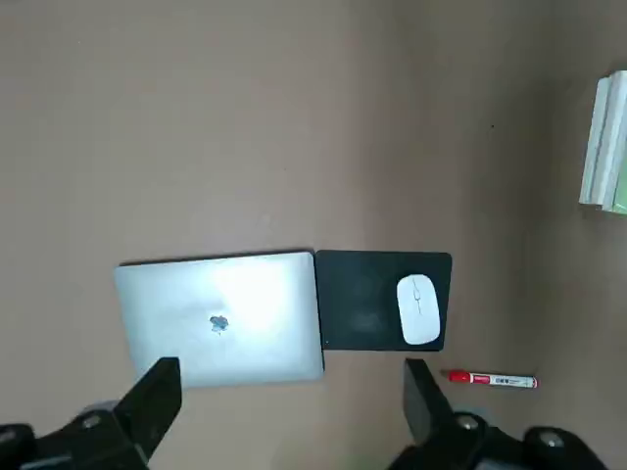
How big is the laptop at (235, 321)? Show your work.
Actual size ≈ 30.7 cm
Edges: (126, 330), (318, 315)
Size in pixels = sqrt((318 - 126)^2 + (330 - 315)^2) = 193 px
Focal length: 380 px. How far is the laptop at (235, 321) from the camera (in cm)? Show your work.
Distance = focal length * actual size / size in pixels = 380 * 30.7 / 193 = 60.4 cm
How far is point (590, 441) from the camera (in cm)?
63.9
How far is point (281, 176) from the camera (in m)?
0.56
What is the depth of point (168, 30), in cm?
51.7
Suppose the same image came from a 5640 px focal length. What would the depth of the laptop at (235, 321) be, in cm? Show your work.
Distance = focal length * actual size / size in pixels = 5640 * 30.7 / 193 = 897.1 cm
